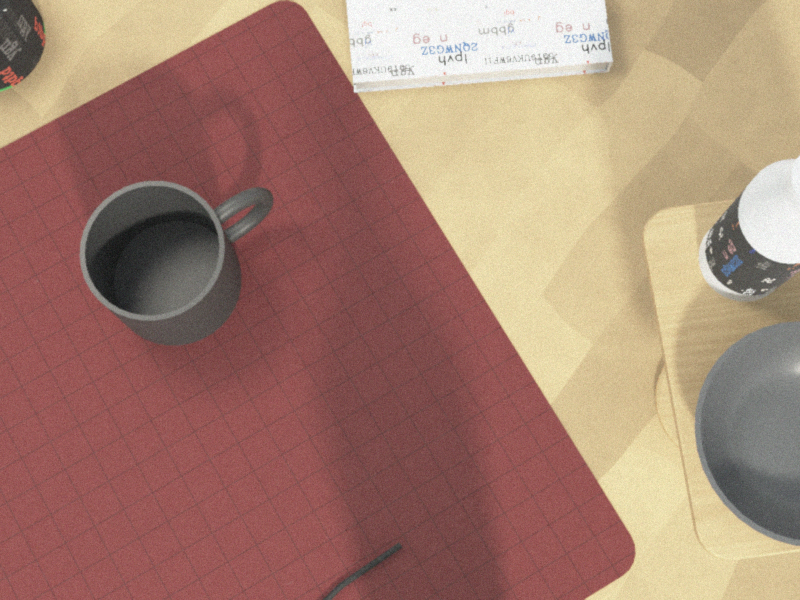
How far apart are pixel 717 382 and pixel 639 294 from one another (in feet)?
0.54

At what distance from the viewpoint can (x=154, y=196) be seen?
0.73m

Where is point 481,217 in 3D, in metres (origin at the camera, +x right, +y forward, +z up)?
(0.053, 0.790, 0.053)

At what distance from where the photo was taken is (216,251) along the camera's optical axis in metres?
0.78

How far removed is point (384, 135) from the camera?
80.3 centimetres

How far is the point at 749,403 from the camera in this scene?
63.5cm

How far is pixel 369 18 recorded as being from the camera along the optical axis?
80.2cm

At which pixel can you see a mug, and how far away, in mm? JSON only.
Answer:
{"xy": [168, 258], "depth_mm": 779}

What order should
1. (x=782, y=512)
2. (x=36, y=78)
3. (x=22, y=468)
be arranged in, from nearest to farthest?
(x=782, y=512) → (x=22, y=468) → (x=36, y=78)

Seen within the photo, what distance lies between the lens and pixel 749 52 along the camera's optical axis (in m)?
0.81

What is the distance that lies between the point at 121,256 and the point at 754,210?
405 mm

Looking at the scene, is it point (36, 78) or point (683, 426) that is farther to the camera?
point (36, 78)

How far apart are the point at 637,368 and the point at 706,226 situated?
13.6 cm

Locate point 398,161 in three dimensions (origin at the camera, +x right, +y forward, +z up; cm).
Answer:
(-0.1, 79.8, 9.0)

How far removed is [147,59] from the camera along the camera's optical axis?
816 millimetres

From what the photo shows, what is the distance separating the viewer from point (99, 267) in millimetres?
739

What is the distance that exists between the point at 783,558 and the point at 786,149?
0.26m

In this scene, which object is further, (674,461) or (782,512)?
(674,461)
